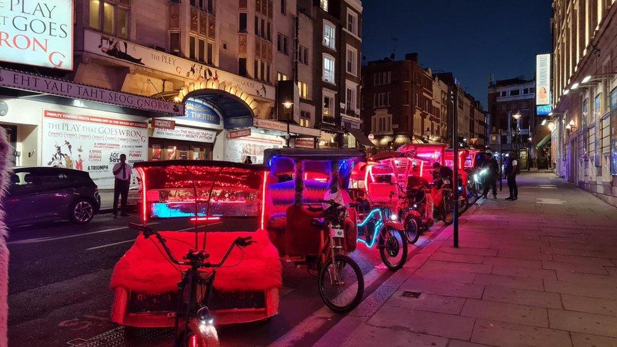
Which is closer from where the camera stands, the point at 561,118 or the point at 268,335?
the point at 268,335

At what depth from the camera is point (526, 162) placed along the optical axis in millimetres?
63750

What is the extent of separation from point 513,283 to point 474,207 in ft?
36.2

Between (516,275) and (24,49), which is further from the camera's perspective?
(24,49)

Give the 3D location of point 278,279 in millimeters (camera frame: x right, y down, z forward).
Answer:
(-308, 1081, 4324)

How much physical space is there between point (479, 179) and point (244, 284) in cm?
2108

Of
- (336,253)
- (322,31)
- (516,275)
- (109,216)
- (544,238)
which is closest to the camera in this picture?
(336,253)

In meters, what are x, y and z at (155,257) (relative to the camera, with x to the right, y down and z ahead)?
(-1.66, 0.91, 4.59)

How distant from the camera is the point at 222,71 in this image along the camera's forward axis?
24141 mm

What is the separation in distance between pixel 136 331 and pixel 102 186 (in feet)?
51.2

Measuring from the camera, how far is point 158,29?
21.0 metres

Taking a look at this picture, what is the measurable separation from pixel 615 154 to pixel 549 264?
10.1 meters

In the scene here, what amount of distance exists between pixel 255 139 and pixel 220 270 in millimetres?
24474

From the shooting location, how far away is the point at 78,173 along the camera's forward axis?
42.8ft

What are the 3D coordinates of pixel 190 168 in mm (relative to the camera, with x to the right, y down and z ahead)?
(-1248, -54, 4469)

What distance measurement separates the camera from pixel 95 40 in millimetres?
17578

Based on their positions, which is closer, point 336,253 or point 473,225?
point 336,253

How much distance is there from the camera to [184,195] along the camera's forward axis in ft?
16.0

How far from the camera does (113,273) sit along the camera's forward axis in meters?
4.11

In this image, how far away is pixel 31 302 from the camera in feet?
18.0

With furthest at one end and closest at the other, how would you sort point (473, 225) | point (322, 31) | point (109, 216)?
point (322, 31)
point (109, 216)
point (473, 225)

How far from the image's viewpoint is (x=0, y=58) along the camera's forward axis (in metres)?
15.1

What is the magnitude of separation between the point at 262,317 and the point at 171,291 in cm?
93
